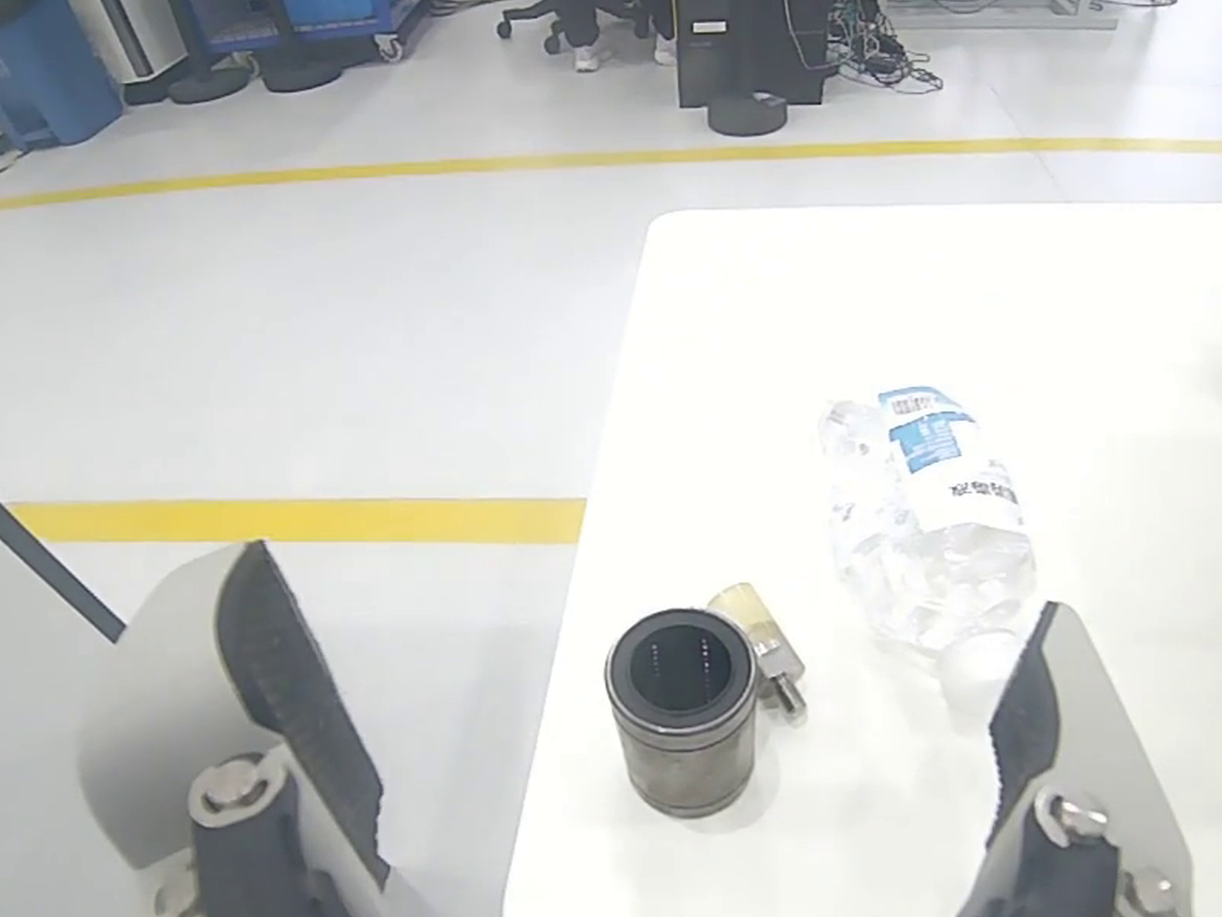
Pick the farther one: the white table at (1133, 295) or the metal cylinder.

The white table.

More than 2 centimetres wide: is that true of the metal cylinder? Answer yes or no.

Yes.

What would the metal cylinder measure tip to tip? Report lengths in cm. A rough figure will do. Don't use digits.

Eight centimetres.

